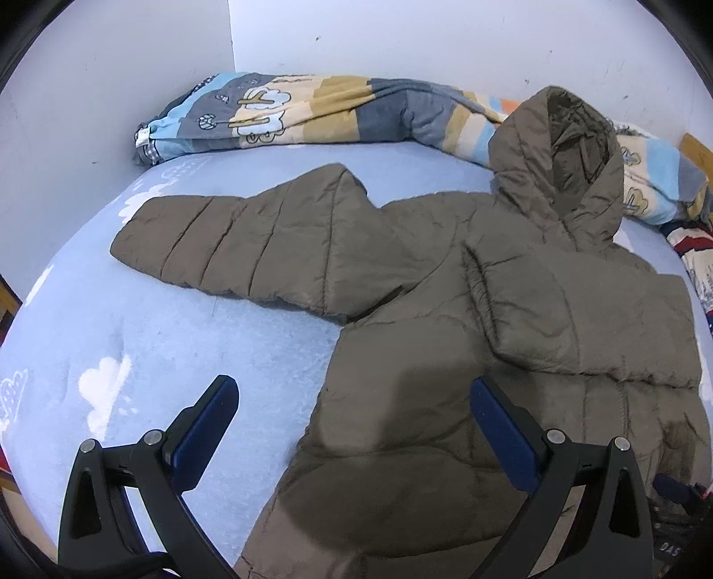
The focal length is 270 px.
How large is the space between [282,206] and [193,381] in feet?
0.632

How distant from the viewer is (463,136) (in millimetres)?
419

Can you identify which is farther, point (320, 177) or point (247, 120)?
point (247, 120)

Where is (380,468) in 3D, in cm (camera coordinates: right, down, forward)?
(1.4, 9.4, 13.0)

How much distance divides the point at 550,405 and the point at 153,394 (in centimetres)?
31.7

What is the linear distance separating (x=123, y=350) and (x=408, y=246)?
1.026ft

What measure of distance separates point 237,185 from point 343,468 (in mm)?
437

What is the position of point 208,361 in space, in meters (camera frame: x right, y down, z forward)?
(-0.125, 0.054, 0.206)

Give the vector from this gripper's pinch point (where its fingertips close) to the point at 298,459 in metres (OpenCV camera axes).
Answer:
(-0.033, 0.059, 0.007)

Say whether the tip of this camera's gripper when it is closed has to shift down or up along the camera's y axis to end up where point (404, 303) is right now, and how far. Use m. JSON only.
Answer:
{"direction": "up", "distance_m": 0.031}

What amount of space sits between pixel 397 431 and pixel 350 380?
44 millimetres

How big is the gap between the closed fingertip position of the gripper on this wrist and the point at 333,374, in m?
0.050

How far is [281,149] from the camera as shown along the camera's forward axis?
492mm

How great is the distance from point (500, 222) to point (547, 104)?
21.0 centimetres

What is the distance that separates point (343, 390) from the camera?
0.165 metres

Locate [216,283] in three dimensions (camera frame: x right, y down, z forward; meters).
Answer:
(-0.130, -0.014, 0.235)

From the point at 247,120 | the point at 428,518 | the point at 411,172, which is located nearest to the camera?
the point at 428,518

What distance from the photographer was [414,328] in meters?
0.190

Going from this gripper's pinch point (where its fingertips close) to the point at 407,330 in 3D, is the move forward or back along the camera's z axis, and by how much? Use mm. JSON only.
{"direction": "forward", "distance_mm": 59}

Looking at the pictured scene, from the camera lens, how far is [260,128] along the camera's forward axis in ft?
1.549

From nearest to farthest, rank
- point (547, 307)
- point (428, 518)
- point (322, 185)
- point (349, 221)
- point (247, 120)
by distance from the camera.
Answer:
1. point (428, 518)
2. point (547, 307)
3. point (349, 221)
4. point (322, 185)
5. point (247, 120)

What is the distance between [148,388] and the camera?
18.7 cm

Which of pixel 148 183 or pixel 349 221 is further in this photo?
pixel 148 183

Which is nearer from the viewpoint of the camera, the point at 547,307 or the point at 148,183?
the point at 547,307

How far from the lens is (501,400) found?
0.083m

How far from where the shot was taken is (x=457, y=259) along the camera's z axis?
243 mm

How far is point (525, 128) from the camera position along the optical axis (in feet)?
0.874
